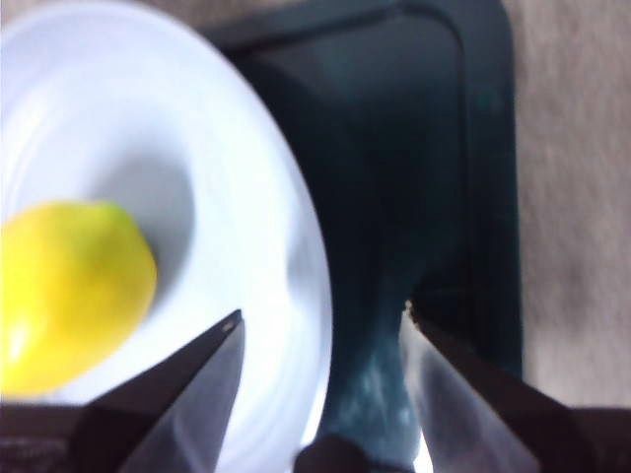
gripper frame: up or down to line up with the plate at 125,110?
up

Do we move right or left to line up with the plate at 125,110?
left

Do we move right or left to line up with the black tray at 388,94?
right

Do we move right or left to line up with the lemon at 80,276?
left

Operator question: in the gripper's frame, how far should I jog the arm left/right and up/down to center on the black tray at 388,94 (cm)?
right 1.8cm, up 6.4cm

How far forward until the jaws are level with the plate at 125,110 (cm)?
6.4cm

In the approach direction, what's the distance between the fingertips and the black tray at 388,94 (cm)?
3.1cm

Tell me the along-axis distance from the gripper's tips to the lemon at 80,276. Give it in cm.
1.3cm

